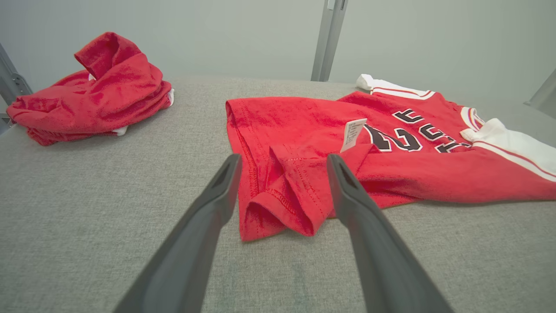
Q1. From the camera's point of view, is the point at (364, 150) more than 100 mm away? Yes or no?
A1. Yes

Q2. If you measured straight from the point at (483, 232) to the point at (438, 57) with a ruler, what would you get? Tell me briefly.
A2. That's roughly 723 mm.

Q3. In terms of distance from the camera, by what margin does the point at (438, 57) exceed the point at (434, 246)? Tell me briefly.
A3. Roughly 514 mm.

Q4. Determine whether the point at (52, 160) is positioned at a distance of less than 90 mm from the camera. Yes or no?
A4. No

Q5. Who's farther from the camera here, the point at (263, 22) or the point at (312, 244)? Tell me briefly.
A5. the point at (263, 22)

